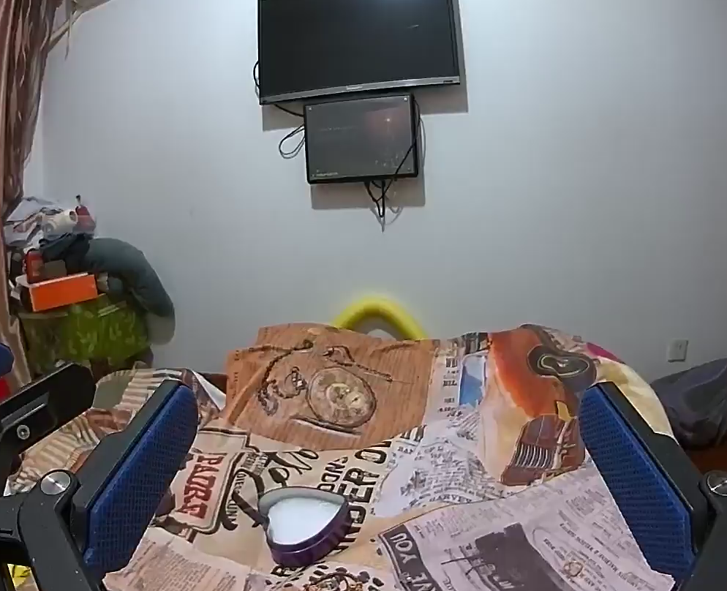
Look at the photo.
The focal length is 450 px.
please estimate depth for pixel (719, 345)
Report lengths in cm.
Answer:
About 145.2 cm from the camera.
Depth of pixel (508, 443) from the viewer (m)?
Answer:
0.612 m, roughly.
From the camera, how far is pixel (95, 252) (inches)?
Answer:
That's 61.3 in.
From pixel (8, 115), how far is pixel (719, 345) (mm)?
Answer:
The distance is about 3399 mm.
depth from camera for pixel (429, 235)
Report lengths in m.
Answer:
It's about 1.593 m away.
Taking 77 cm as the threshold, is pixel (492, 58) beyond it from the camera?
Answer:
yes
